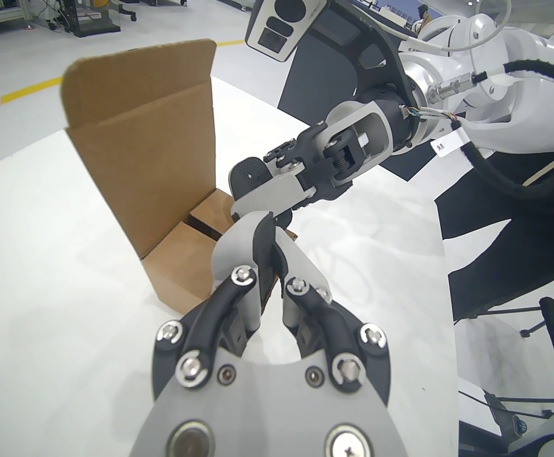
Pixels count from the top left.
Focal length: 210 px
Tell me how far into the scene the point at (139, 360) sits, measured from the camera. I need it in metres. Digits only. 0.157
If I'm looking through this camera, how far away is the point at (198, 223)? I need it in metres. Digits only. 0.153
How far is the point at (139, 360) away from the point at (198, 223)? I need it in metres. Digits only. 0.119
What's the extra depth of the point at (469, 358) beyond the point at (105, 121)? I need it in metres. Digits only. 0.992
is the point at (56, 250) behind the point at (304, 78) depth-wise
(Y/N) N
